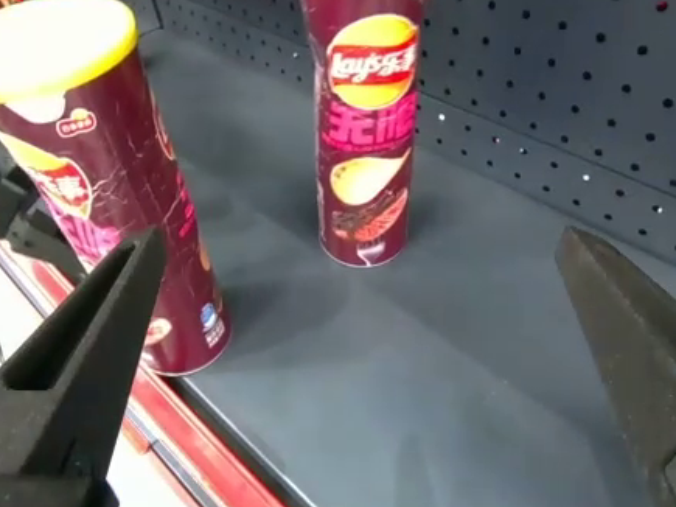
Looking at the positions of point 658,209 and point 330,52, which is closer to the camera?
point 330,52

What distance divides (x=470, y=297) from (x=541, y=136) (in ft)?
0.438

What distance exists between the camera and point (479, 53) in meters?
0.376

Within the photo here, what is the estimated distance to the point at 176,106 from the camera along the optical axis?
0.526 meters

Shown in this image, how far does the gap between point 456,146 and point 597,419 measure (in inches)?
9.33

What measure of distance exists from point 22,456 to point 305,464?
0.232 meters

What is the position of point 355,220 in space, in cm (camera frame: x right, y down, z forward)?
(1.1, -2.2, 33.5)

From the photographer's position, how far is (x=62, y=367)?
0.082 meters

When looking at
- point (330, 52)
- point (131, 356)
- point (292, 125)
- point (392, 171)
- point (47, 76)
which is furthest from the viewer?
point (292, 125)

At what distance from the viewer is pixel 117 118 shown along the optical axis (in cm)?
17.7

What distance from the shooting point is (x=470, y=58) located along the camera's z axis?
383 mm

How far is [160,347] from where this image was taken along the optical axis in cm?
29.0

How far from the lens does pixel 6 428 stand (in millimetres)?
67

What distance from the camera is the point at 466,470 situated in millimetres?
274

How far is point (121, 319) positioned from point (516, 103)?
0.353 metres

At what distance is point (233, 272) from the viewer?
371 mm

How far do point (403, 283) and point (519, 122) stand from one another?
0.494ft

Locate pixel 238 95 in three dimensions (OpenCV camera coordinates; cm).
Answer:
(-10.4, -16.5, 53.3)

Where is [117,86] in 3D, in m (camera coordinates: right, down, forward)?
(-0.075, -0.056, 0.171)

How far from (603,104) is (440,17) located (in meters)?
0.131

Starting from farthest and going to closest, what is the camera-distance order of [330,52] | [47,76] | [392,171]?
[392,171] → [330,52] → [47,76]

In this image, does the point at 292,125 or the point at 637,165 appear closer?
the point at 637,165

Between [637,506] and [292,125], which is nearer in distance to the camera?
[637,506]
